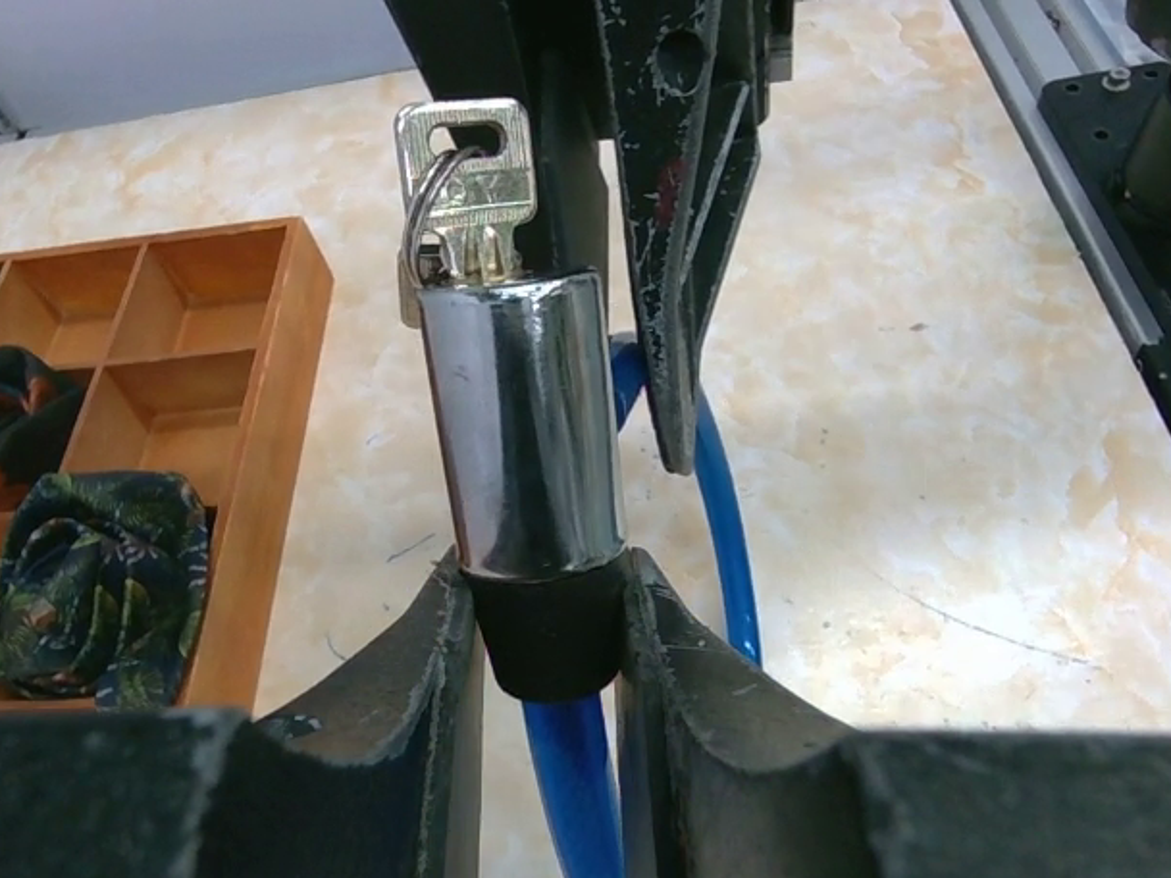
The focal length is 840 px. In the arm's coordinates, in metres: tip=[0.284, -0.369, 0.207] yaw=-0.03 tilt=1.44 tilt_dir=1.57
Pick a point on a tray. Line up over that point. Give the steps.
Tray: pixel (176, 316)
Where the gripper would land: (554, 570)
Gap right in the image ≈ -0.260 m
Gap up in the image ≈ 0.257 m
Image right, in the arm's axes = (cos(yaw), sin(yaw)) = (cos(-0.03), sin(-0.03)) = (1.000, -0.030)
Image up, in the arm's axes = (-sin(yaw), cos(yaw)) = (0.030, 1.000)
Move = gap right × image right + gap up × image up = -0.260 × (1.000, -0.030) + 0.257 × (0.030, 1.000) = (-0.252, 0.265) m
Goal = tip + move = (0.284, -0.369) + (-0.252, 0.265) = (0.032, -0.104) m
Length of the move = √((-0.252)² + 0.265²) = 0.366 m
Lined up before the move (within 0.02 m)? 0.366 ≥ 0.02, so no
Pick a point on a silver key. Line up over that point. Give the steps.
Silver key: pixel (488, 201)
Where the gripper would land: (554, 570)
Gap right in the image ≈ 0.004 m
Gap up in the image ≈ 0.026 m
Image right, in the arm's axes = (cos(yaw), sin(yaw)) = (cos(-0.03), sin(-0.03)) = (1.000, -0.030)
Image up, in the arm's axes = (-sin(yaw), cos(yaw)) = (0.030, 1.000)
Move = gap right × image right + gap up × image up = 0.004 × (1.000, -0.030) + 0.026 × (0.030, 1.000) = (0.005, 0.026) m
Goal = tip + move = (0.284, -0.369) + (0.005, 0.026) = (0.289, -0.343) m
Length of the move = √(0.005² + 0.026²) = 0.026 m
Lined up before the move (within 0.02 m)? 0.026 ≥ 0.02, so no
